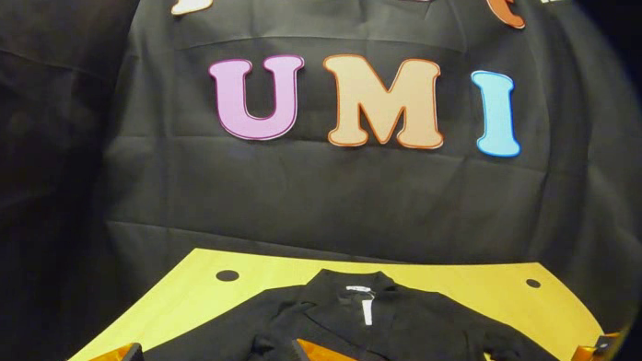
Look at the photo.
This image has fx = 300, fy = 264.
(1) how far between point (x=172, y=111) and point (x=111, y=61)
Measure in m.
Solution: About 0.298 m
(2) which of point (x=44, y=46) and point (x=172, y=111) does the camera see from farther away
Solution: Point (x=172, y=111)
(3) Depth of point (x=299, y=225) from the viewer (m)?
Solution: About 0.853 m
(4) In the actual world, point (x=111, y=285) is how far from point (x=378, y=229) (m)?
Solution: About 0.912 m
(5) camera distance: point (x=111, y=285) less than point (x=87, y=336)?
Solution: No
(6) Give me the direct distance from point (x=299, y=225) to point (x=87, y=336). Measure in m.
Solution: About 0.815 m
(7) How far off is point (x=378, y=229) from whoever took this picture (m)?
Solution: About 0.834 m
